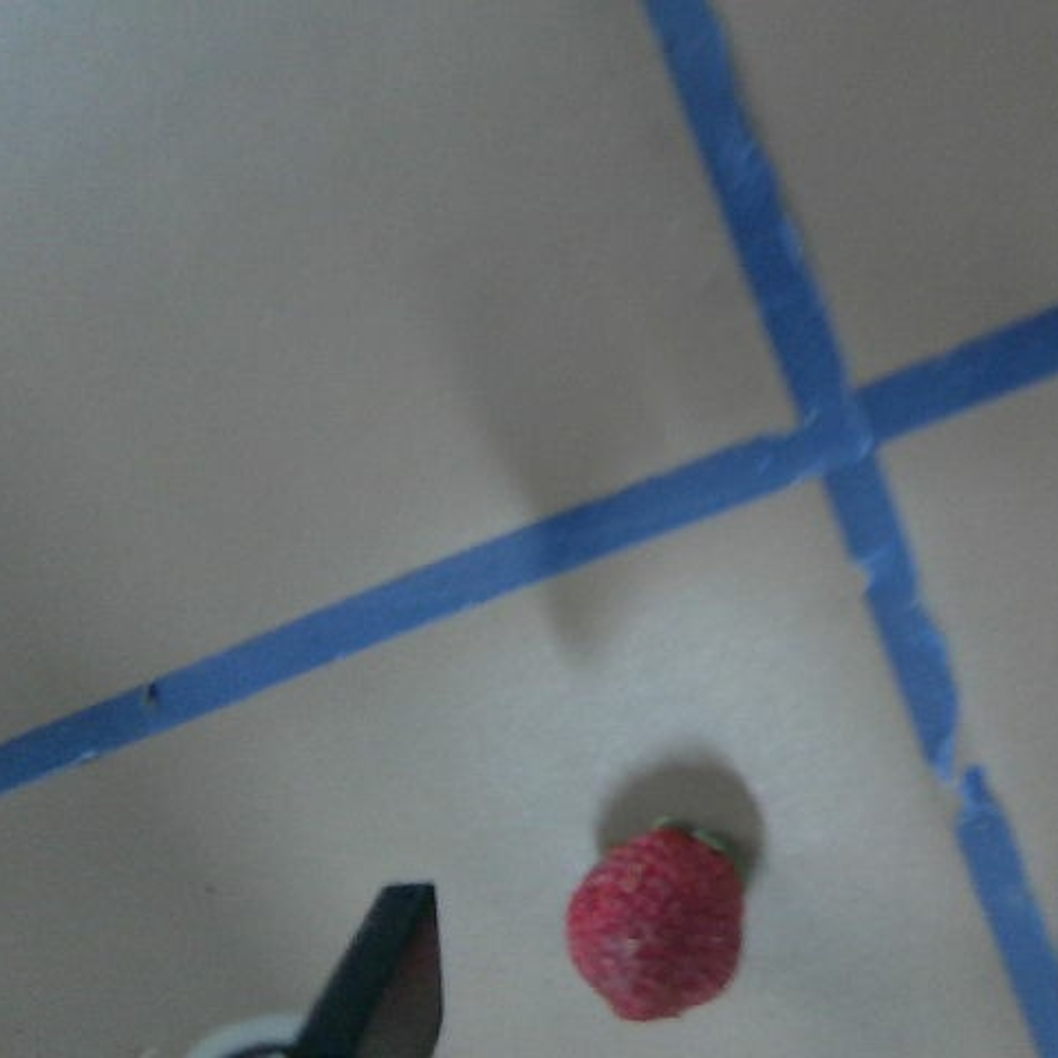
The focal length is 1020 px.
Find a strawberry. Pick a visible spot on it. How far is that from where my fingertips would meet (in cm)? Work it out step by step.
Where the fingertips would meet: at (744, 901), depth ≈ 16.0 cm
Strawberry: at (655, 913), depth ≈ 17.0 cm
Ahead = object depth − fingertip depth = 17.0 − 16.0 = 1.0 cm
Right of the fingertips ≈ -1.4 cm
Down from the fingertips ≈ 0.6 cm
Total distance = √(ahead² + right² + down²) = √(1.0² + (-1.4)² + 0.6²) = 1.8 cm
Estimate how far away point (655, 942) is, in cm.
16.8
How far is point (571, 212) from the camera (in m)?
0.158
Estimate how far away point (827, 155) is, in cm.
15.0
